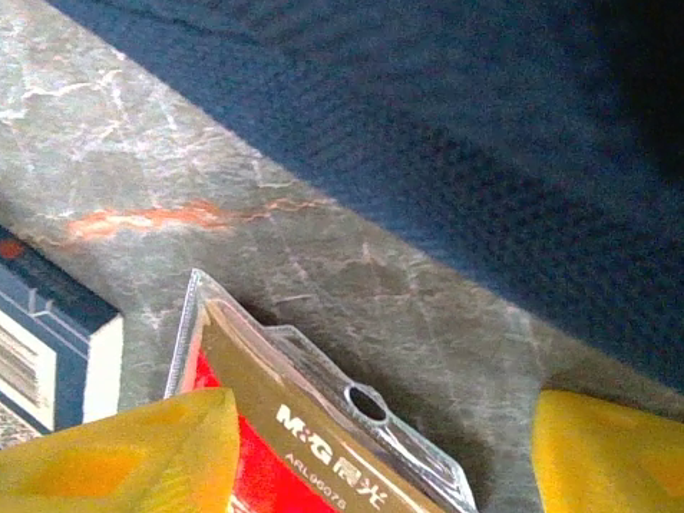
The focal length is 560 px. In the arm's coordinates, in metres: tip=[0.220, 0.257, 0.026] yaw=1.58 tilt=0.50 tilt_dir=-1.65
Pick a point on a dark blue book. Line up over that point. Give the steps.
Dark blue book: at (22, 346)
Going straight down, the gripper lands at: (411, 382)
Offset right in the image ≈ -0.106 m
Offset up in the image ≈ -0.023 m (measured in the arm's xy plane; from this camera angle, the point appears above the landing spot)
Image right, in the arm's axes = (cos(yaw), sin(yaw)) = (cos(1.58), sin(1.58)) = (-0.009, 1.000)
Image up, in the arm's axes = (-sin(yaw), cos(yaw)) = (-1.000, -0.009)
Move = offset right × image right + offset up × image up = -0.106 × (-0.009, 1.000) + (-0.023) × (-1.000, -0.009) = (0.024, -0.106) m
Goal = tip + move = (0.220, 0.257) + (0.024, -0.106) = (0.244, 0.151) m
Length of the move = √(0.024² + (-0.106)²) = 0.109 m
Lined up before moving (within 0.02 m)? 0.109 ≥ 0.02, so no
